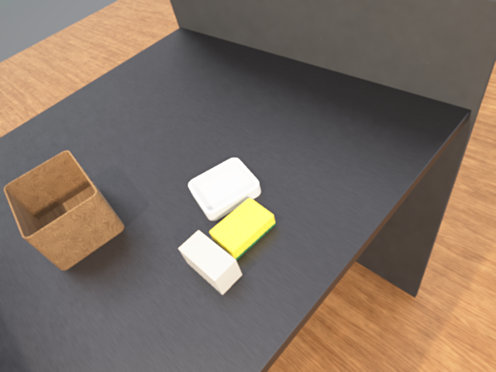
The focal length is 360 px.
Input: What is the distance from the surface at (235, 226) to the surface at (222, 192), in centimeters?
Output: 12.3 centimeters
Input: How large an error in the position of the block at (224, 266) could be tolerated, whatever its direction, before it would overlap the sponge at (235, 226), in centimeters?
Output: 1.2 centimeters
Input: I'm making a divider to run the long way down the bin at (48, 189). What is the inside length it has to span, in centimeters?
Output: 18.4 centimeters
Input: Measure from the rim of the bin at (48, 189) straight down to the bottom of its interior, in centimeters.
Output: 11.3 centimeters
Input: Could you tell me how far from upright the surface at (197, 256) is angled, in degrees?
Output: 90°
